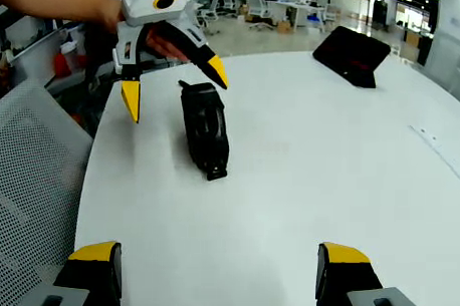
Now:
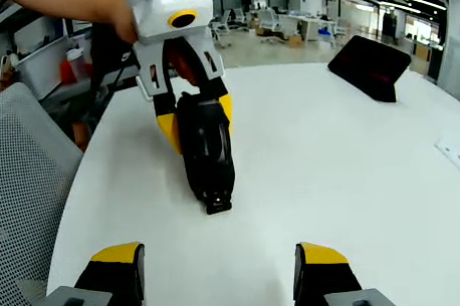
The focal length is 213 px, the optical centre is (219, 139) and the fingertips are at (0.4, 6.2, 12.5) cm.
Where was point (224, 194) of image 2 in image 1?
[221, 163]
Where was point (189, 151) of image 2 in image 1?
[191, 129]
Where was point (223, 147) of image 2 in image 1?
[219, 126]
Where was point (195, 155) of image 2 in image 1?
[197, 131]
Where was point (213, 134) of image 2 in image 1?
[211, 116]
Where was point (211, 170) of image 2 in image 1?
[210, 144]
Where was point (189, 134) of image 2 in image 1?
[191, 115]
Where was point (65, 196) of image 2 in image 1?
[81, 179]
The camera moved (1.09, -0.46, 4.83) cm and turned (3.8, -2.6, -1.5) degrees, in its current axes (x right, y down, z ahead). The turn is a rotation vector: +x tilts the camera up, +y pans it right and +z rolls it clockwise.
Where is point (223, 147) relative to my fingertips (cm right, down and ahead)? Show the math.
Same point in image 1: (219, 126)
Lens distortion: small
Corrected for the turn = (219, 126) rotated by (-3.8, 2.6, 1.5) degrees = (229, 140)
Disparity in y = 140 - 147 = -7 px, too small to triangulate
Estimated depth: about 19.5 cm
Right of the camera = (x - centre x) * depth / focal length = (223 - 219) * 19.5 / 213 = 0.4 cm
Down from the camera = (y - centre y) * depth / focal length = (147 - 139) * 19.5 / 213 = 0.7 cm
Offset = (right, down, depth) - fingertips = (0.4, 0.7, 19.5) - (0.4, 6.2, 12.5) = (0.0, -5.5, 7.0) cm
Between the fingers? no
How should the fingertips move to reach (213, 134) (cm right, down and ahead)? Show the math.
Same point in image 1: (211, 116)
Lens distortion: small
Corrected for the turn = (211, 116) rotated by (-3.8, 2.6, 1.5) degrees = (221, 130)
Disparity in x = 221 - 213 = 8 px, too small to triangulate
Estimated depth: about 19.5 cm
Right of the camera = (x - centre x) * depth / focal length = (213 - 219) * 19.5 / 213 = -0.5 cm
Down from the camera = (y - centre y) * depth / focal length = (134 - 139) * 19.5 / 213 = -0.5 cm
Offset = (right, down, depth) - fingertips = (-0.5, -0.5, 19.5) - (0.4, 6.2, 12.5) = (-0.9, -6.7, 7.0) cm
Between the fingers? no
